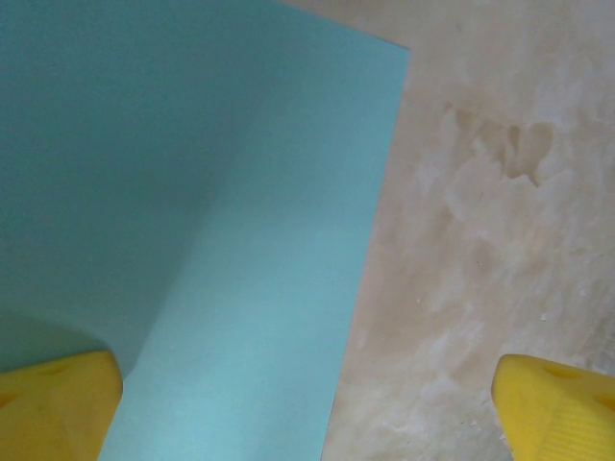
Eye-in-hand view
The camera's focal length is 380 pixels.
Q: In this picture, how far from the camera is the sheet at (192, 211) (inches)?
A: around 3.6 in
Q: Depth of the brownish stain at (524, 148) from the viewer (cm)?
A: around 16.4 cm
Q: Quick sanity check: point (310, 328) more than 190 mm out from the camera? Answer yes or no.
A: no
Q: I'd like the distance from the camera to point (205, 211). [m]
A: around 0.094 m
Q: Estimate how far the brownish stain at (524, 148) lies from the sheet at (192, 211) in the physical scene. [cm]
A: around 14.7 cm
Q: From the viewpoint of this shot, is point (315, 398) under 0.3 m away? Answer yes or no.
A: yes
